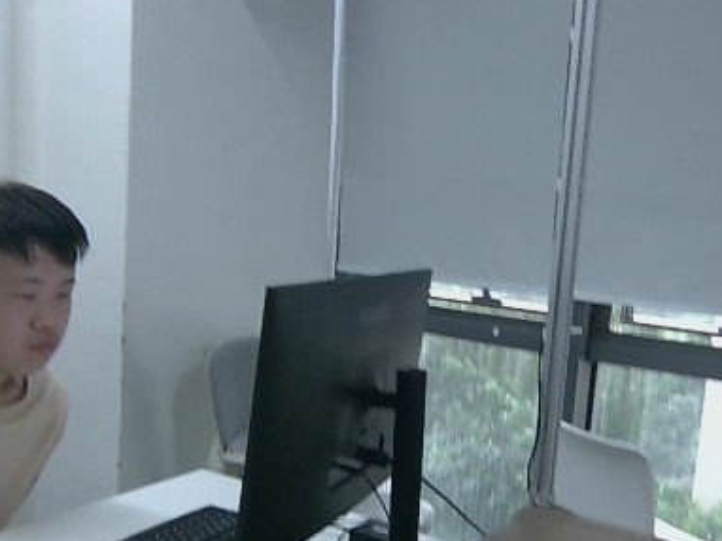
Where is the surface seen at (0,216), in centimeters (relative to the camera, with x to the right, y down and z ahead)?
(-46.6, -6.8, 119.1)

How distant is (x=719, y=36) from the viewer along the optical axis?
2266 mm

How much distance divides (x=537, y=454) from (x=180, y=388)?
1312 millimetres

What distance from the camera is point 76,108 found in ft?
7.209

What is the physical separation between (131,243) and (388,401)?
3.972ft

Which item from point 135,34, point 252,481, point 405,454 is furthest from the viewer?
point 135,34

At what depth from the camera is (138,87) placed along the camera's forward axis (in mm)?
2158

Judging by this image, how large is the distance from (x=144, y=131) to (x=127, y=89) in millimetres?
104

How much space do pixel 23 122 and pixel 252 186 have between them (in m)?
0.600

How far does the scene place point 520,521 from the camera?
1.218 metres

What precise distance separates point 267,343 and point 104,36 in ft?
4.851

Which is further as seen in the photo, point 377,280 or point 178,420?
point 178,420

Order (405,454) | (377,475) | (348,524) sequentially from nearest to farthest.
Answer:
(405,454)
(377,475)
(348,524)

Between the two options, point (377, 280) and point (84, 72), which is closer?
point (377, 280)

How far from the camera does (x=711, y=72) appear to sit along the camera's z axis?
7.483ft

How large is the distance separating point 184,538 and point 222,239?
1252 mm

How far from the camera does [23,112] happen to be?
226.6 centimetres

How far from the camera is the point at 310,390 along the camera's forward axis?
3.268 feet

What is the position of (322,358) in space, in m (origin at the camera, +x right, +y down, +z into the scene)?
(-0.044, 0.101, 1.010)

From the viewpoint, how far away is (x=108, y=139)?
2161mm

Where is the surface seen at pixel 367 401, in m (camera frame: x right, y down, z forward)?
(0.009, 0.173, 1.151)

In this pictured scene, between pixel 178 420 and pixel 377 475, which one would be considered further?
pixel 178 420

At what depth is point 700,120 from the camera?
2301mm
